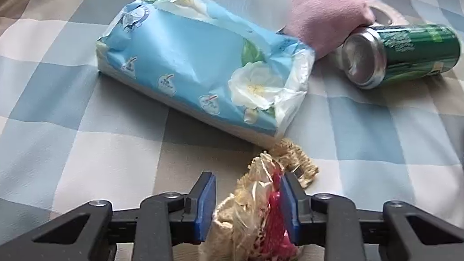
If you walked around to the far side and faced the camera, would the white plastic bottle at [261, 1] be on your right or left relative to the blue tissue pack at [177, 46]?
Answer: left
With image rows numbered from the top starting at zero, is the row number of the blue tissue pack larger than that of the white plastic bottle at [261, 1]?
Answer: yes
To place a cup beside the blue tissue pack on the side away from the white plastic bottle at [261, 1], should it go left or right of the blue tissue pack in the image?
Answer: left
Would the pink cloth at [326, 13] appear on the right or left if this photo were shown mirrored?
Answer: left
